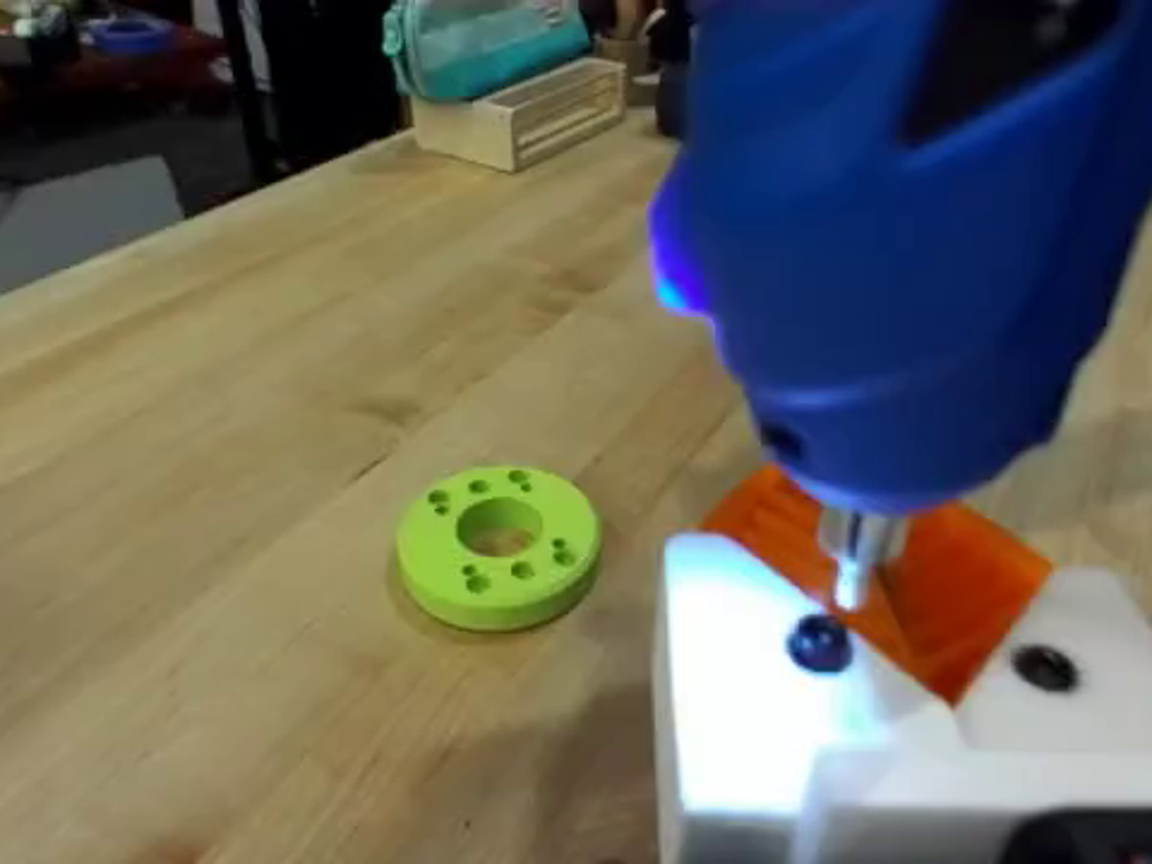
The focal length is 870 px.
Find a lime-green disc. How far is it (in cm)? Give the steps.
Pixel: (500, 526)
Edge pixels: (397, 548), (598, 548)
Size in pixels = 598 - 397 = 201 px
Real size ≈ 8.6 cm
Distance from the camera = focal length · real size / size in pixels = 870 · 8.6 / 201 = 37.2 cm
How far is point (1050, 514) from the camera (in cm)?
43.4
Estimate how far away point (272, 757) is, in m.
0.314
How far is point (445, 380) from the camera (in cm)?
50.8
